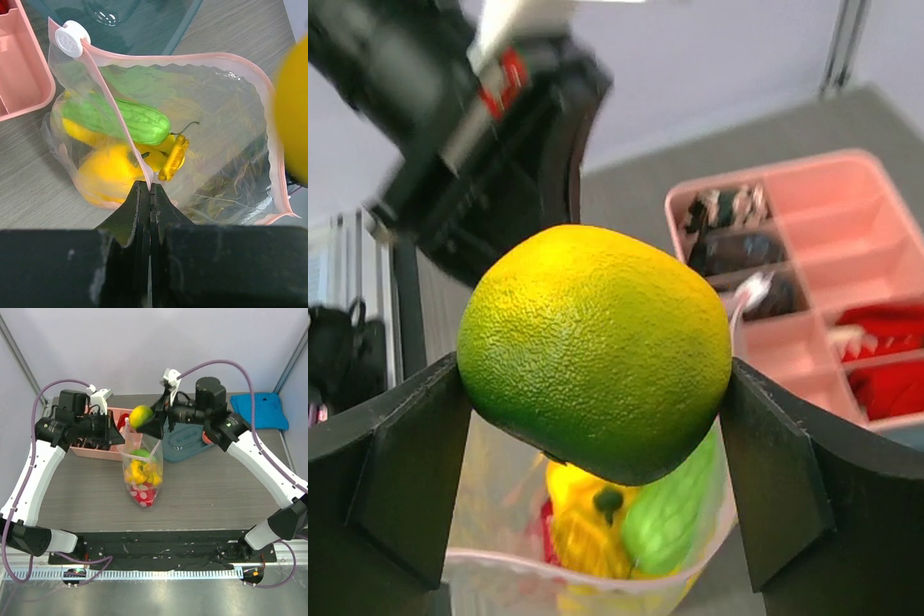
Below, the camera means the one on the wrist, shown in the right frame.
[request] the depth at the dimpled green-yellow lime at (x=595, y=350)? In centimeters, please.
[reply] Around 10.9 cm.
